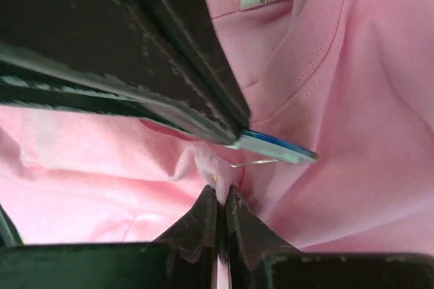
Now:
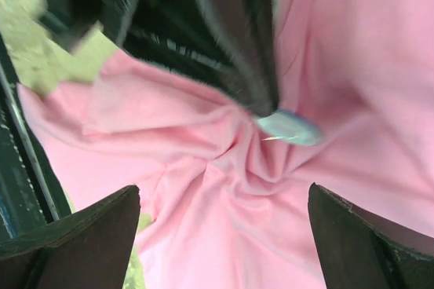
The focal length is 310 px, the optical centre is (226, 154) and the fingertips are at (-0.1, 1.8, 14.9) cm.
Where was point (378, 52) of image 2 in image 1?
out of view
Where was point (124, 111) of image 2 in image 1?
[64, 145]
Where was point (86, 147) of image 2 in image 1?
[29, 184]
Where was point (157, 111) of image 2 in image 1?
[105, 152]
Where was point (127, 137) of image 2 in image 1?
[77, 178]
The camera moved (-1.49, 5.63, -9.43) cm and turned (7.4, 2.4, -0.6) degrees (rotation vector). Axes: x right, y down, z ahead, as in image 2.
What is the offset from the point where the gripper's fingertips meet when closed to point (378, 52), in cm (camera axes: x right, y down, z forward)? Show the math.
Match in image 1: out of view, so can't triangulate
Depth ≈ 20.8 cm
Right of the camera ≈ 10.4 cm
Down from the camera ≈ -7.0 cm
Offset = (right, down, depth) - fingertips = (10.4, -7.0, 20.8) - (-0.1, 1.8, 14.9) = (10.5, -8.8, 5.9) cm
Between the fingers? no
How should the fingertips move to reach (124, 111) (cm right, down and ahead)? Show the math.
Match in image 1: (64, 145)
Lens distortion: small
Without the rotation = (64, 145) rotated by (-7.4, -2.4, 0.6) degrees = (46, 184)
Disparity in x = 46 - 124 = -78 px
Pixels from centre = 46 - 226 = -180 px
Depth = (focal length · move right - pixels from centre · move ahead) / disparity = (310 · (-1.49) - (-180) · (-9.43)) / (-78) = (-461.9 - 1697.4) / (-78) = -2159.3 / (-78) = 27.7 cm
Right of the camera = (x - centre x) · depth / focal length = (124 - 226) · 27.7 / 310 = -9.1 cm
Down from the camera = (y - centre y) · depth / focal length = (111 - 154) · 27.7 / 310 = -3.8 cm
Offset = (right, down, depth) - fingertips = (-9.1, -3.8, 27.7) - (-0.1, 1.8, 14.9) = (-9.0, -5.6, 12.8) cm
Between the fingers? no
